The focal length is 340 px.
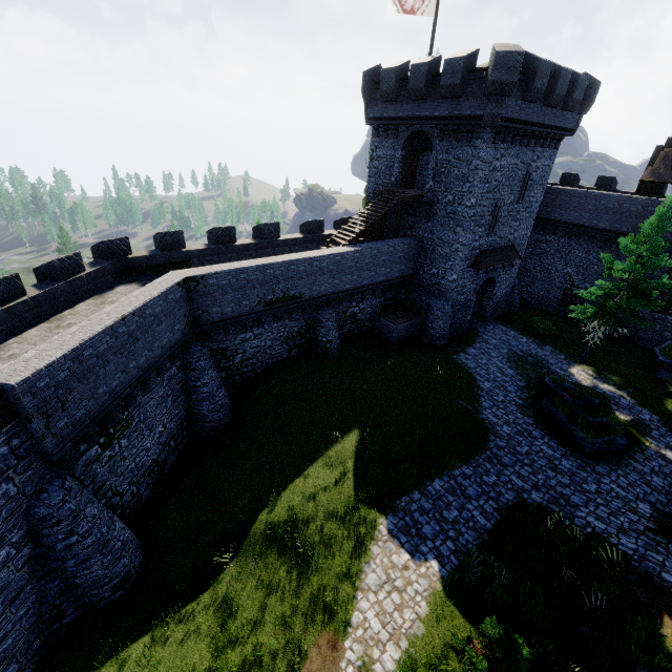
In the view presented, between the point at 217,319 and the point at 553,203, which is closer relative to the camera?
the point at 217,319

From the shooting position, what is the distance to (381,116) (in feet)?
78.4

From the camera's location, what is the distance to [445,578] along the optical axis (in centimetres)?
1080

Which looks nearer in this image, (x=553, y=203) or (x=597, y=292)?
(x=597, y=292)

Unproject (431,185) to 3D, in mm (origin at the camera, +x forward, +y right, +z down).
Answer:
(22609, 6394, -10139)

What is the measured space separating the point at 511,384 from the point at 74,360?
21.7 metres

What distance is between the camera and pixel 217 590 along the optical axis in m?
12.1

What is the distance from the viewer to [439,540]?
1218 centimetres

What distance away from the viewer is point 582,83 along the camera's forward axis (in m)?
20.8

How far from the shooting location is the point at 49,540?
1015 centimetres

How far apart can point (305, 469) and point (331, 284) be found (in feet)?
36.1

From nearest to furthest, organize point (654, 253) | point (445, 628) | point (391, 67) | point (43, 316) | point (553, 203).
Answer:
point (445, 628) → point (43, 316) → point (654, 253) → point (391, 67) → point (553, 203)

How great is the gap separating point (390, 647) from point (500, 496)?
23.4 ft

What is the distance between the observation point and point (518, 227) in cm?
2583

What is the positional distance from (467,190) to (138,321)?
64.2ft

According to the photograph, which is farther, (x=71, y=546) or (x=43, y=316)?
(x=43, y=316)

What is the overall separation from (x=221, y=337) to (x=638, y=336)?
105 ft

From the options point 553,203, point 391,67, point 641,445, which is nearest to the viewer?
point 641,445

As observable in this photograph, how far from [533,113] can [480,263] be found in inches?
357

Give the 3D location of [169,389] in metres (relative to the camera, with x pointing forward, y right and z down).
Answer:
(16.12, -7.99, 2.54)

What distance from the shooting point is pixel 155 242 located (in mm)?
18594

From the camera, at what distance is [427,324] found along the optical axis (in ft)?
81.4

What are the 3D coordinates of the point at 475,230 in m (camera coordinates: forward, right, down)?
(22.50, 9.32, -7.07)
